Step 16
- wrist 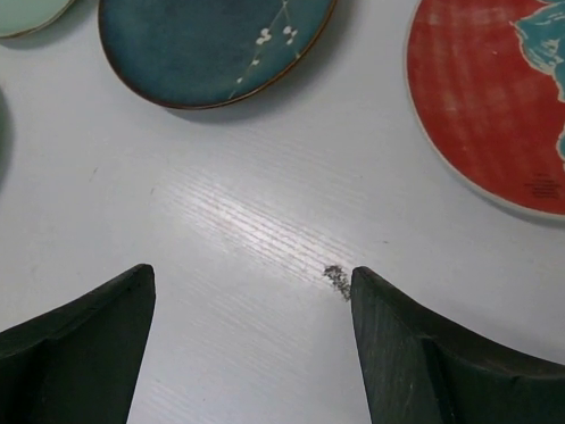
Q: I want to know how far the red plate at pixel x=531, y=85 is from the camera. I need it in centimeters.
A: 29.8
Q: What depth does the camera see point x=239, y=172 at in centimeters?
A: 35.6
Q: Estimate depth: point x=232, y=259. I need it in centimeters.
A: 34.5
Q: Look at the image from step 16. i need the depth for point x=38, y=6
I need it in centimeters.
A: 43.0
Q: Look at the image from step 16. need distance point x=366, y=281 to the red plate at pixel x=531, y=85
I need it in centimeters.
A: 24.3
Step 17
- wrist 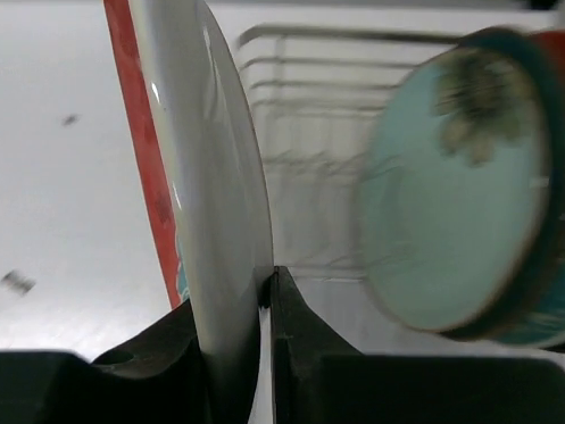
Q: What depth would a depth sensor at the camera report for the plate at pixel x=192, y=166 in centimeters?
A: 8.8
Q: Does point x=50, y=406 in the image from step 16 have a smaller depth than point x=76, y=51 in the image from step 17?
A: Yes
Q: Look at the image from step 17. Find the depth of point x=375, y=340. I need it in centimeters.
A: 39.6
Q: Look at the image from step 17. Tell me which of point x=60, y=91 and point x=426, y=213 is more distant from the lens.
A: point x=60, y=91
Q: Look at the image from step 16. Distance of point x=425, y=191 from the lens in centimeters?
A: 31.6
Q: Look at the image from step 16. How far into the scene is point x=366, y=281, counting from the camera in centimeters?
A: 12.8
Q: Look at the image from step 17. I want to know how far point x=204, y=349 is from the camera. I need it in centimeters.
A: 8.5
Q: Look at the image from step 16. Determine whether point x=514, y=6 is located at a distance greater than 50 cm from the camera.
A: No
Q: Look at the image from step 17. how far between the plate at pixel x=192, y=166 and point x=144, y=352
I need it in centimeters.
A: 3.6
